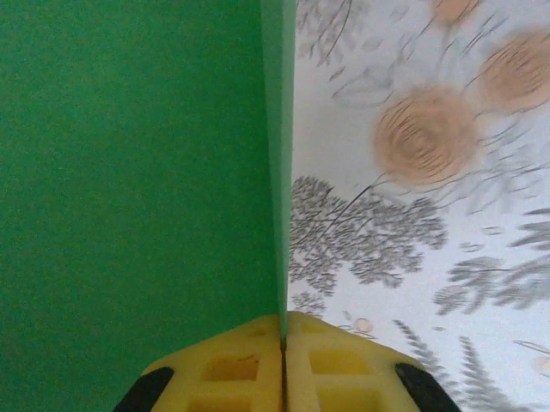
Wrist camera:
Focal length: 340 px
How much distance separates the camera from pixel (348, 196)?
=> It's 159 millimeters away.
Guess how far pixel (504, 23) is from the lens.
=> 126 millimeters or so.
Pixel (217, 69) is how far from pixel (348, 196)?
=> 82 millimeters
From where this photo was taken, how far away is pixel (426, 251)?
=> Pixel (426, 251) sits about 147 millimeters away.
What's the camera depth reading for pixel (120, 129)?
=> Roughly 147 millimeters.
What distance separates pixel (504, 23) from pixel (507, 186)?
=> The distance is about 62 millimeters.
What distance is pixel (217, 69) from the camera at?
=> Somewhere near 146 millimeters.
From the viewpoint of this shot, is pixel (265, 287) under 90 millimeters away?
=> no
